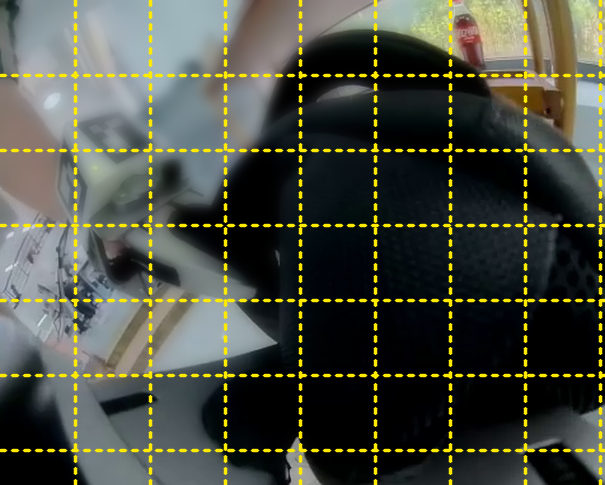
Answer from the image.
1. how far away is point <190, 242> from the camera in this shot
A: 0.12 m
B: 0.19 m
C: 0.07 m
A: 0.12 m
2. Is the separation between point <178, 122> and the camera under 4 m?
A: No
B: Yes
B: Yes
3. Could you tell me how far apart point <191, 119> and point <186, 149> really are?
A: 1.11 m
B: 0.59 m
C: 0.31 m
B: 0.59 m
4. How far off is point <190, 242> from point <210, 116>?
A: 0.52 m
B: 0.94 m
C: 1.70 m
C: 1.70 m
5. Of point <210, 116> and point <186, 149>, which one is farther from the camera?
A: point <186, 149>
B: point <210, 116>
A: point <186, 149>
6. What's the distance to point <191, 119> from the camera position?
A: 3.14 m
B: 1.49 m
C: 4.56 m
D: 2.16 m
B: 1.49 m
